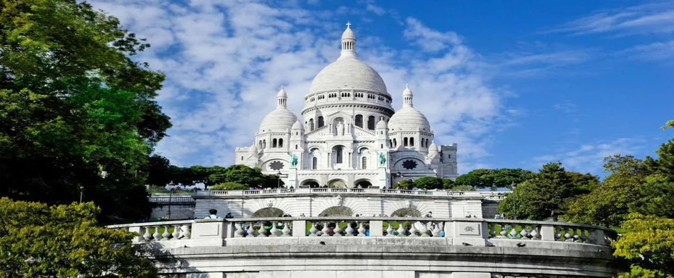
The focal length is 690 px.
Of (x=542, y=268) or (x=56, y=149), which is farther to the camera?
(x=56, y=149)

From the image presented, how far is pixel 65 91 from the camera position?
2422 centimetres

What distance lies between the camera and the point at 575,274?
14.8 m

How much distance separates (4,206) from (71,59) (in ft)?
33.8

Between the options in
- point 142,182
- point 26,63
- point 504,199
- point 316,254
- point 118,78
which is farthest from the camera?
point 504,199

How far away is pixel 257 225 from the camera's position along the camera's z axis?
1641 centimetres

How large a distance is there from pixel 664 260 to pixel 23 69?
18.9 meters

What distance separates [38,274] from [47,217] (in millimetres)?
1731

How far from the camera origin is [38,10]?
2252 cm

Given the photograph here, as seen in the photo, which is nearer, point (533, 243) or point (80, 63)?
point (533, 243)

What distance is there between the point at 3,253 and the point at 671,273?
13.6 metres

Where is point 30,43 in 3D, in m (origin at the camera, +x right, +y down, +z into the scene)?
(-9.32, -2.90, 21.11)

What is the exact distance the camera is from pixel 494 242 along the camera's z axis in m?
14.6

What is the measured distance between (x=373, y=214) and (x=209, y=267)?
146ft

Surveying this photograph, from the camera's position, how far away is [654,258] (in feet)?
49.2

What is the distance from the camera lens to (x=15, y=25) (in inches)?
863

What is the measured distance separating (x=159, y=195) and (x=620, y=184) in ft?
125

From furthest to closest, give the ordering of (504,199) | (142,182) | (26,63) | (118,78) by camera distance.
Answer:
(504,199)
(142,182)
(118,78)
(26,63)

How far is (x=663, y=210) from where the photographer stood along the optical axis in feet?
109

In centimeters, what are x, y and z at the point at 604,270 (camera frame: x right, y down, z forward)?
(590, 290, 1533)

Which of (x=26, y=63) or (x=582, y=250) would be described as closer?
(x=582, y=250)

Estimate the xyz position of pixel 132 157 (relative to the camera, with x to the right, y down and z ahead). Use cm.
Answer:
(-769, 71, 2614)

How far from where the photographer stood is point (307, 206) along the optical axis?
5847 centimetres
